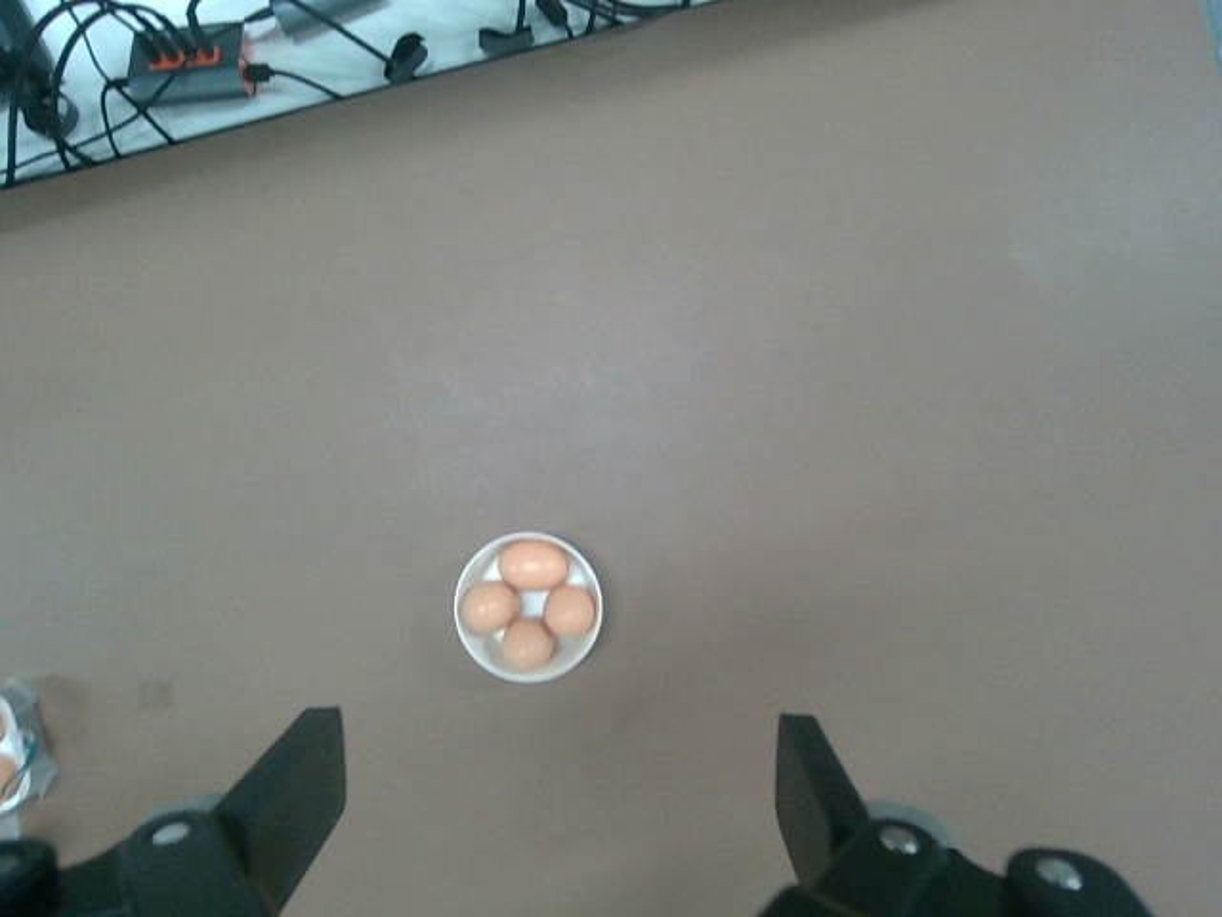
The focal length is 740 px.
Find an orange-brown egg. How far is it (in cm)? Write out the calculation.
Pixel: (569, 606)
Opposite edges: (569, 585), (569, 637)
Apparent size = 637 - 585 = 52 px
Physical size ≈ 4.1 cm
Distance = focal length * physical size / apparent size = 740 * 4.1 / 52 = 58.3 cm
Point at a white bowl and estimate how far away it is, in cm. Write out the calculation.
Pixel: (569, 650)
Opposite edges: (528, 532), (528, 682)
Apparent size = 682 - 532 = 150 px
Physical size ≈ 12.2 cm
Distance = focal length * physical size / apparent size = 740 * 12.2 / 150 = 60.2 cm
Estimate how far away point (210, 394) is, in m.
0.64
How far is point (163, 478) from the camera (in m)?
0.64
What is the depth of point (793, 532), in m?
0.64
